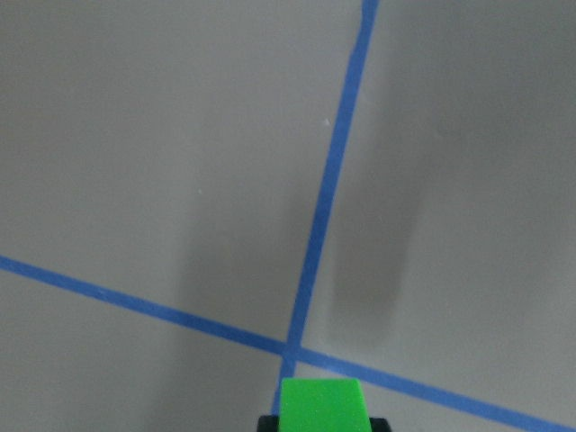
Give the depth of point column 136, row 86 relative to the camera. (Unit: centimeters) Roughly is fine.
~29 cm

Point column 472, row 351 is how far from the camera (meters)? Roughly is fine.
~0.26 m

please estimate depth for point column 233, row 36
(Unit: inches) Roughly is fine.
~11 in

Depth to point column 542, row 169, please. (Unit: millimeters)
~245 mm

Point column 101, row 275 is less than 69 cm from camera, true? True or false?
true

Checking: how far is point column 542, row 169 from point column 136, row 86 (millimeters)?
~264 mm

